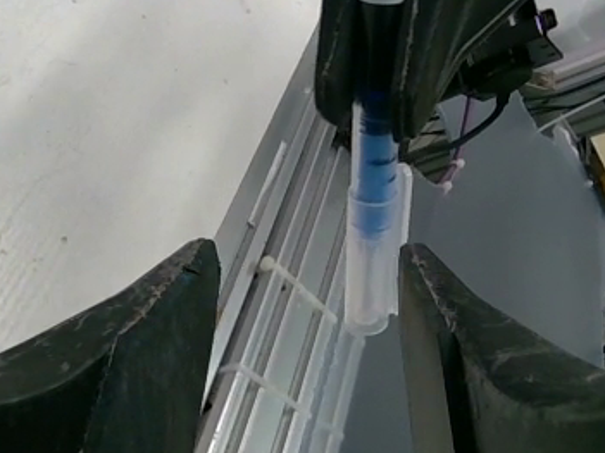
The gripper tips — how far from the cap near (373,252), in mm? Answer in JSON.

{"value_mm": 16}

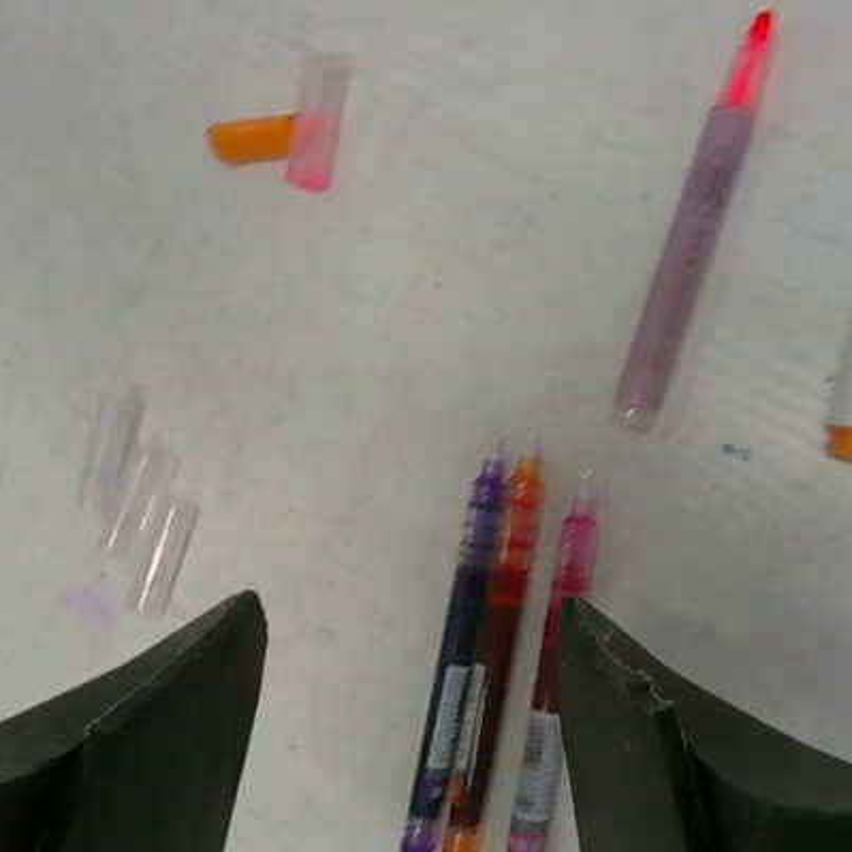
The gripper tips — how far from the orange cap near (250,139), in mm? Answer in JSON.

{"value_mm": 188}

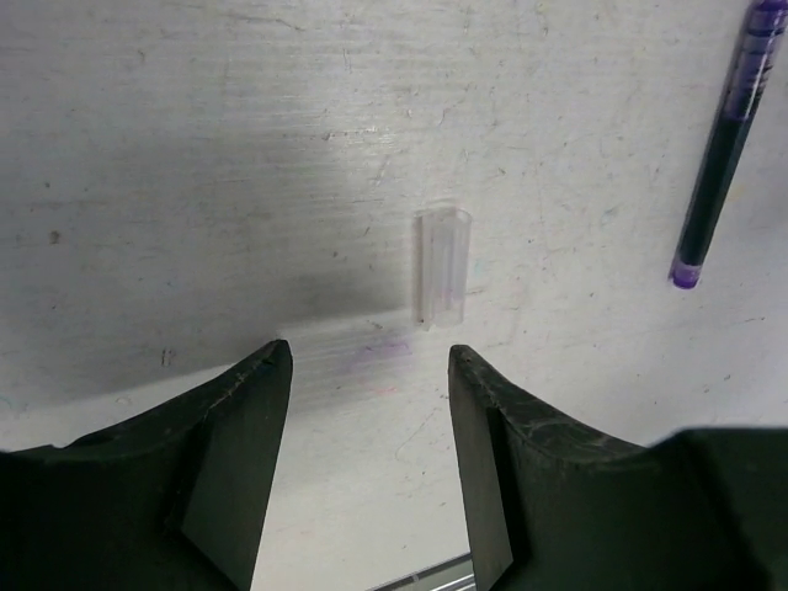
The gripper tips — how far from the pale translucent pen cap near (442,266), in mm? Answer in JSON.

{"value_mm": 38}

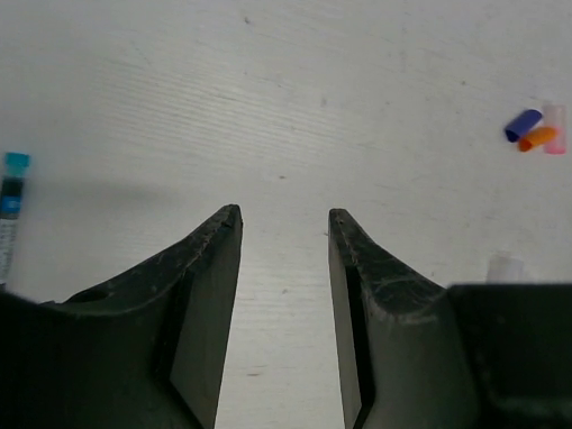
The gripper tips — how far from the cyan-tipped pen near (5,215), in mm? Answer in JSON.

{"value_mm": 138}

